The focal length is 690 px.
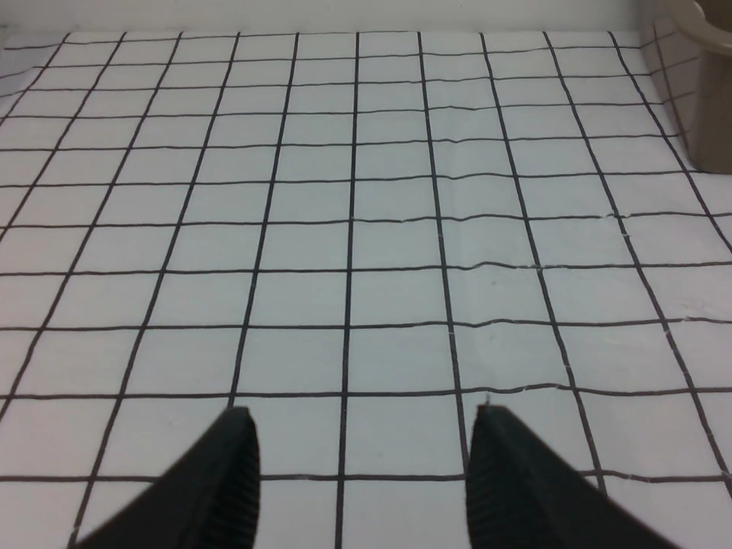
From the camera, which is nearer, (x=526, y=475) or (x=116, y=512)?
(x=526, y=475)

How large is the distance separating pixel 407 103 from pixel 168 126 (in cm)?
15.1

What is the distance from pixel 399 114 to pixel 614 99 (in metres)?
0.14

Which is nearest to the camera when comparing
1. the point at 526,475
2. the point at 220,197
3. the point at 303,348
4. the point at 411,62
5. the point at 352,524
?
the point at 526,475

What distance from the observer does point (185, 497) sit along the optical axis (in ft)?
0.28

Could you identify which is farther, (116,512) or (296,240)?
(296,240)

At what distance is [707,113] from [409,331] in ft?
0.64

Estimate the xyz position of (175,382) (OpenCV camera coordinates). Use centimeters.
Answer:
(-7.7, 4.4, 27.8)

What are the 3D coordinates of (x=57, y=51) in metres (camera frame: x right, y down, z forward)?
(-0.222, -0.161, 0.495)

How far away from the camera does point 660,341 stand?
300mm

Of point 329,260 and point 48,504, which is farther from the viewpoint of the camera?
point 329,260

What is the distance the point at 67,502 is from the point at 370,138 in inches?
10.32

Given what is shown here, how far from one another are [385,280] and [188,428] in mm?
114

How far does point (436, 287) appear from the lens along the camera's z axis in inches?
12.65

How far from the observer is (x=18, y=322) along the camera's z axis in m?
0.30

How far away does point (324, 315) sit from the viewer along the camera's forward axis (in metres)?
0.31

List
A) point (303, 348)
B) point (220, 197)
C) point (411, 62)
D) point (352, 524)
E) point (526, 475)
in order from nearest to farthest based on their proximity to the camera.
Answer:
point (526, 475) → point (352, 524) → point (303, 348) → point (220, 197) → point (411, 62)

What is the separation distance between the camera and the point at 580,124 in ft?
1.40

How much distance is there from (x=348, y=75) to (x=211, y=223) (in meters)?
0.17

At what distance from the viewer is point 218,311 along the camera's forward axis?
1.009 feet

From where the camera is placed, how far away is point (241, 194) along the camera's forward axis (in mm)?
372

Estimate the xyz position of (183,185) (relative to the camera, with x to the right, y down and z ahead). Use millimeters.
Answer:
(-100, -49, 377)

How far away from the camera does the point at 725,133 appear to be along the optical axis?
14.22 inches
